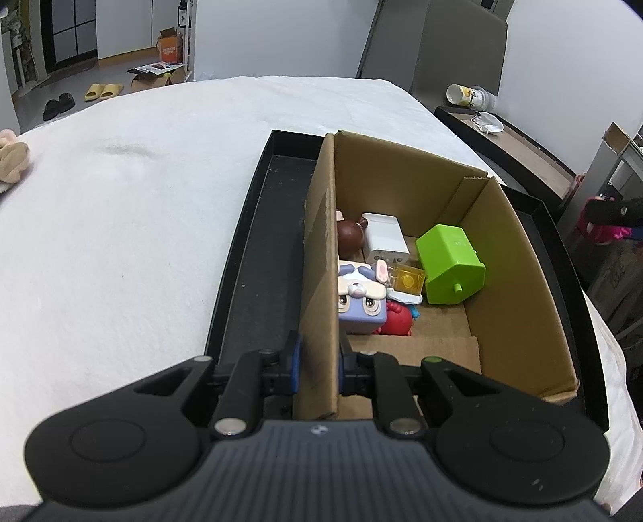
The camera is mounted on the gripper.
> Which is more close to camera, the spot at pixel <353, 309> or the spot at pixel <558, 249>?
spot at pixel <353, 309>
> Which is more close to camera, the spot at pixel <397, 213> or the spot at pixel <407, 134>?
spot at pixel <397, 213>
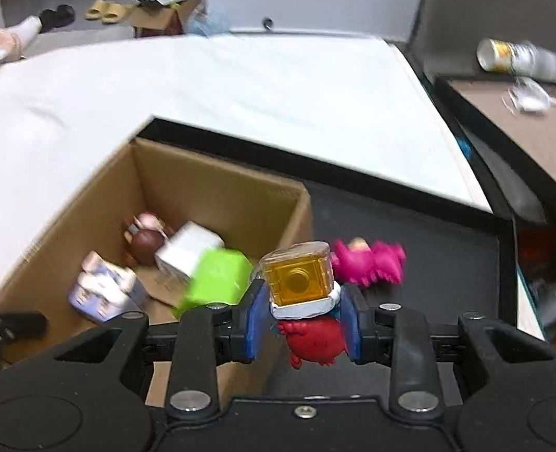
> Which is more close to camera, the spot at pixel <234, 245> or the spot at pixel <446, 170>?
spot at pixel <234, 245>
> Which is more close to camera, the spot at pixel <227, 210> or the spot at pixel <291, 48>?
spot at pixel <227, 210>
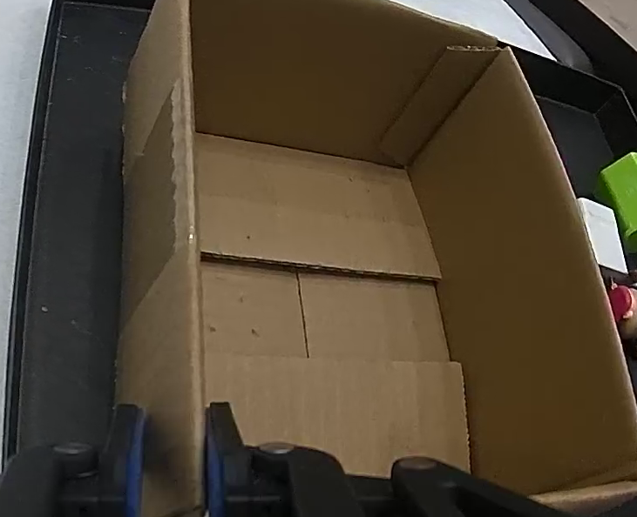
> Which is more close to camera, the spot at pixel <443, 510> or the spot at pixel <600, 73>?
spot at pixel <443, 510>
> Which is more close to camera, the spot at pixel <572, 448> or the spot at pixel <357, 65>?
spot at pixel <572, 448>
